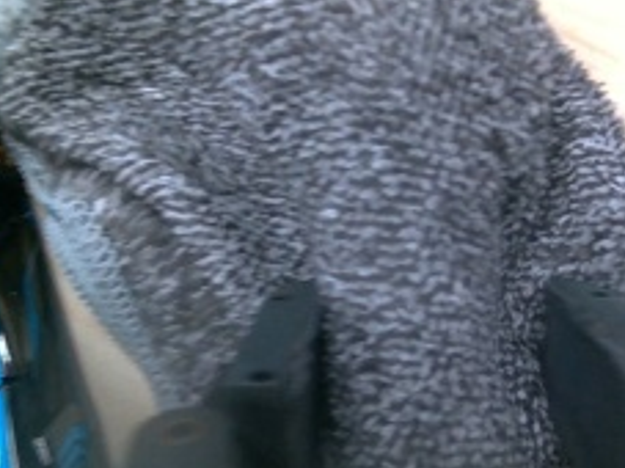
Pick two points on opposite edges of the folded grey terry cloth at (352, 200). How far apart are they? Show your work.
True span: about 9.2 cm
Opposite edges: (114, 334), (583, 72)
Apparent span = sqrt((583 - 114)^2 + (334 - 72)^2) = 537 px
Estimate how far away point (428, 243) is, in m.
0.092
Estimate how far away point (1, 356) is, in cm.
10.1
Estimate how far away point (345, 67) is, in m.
0.094
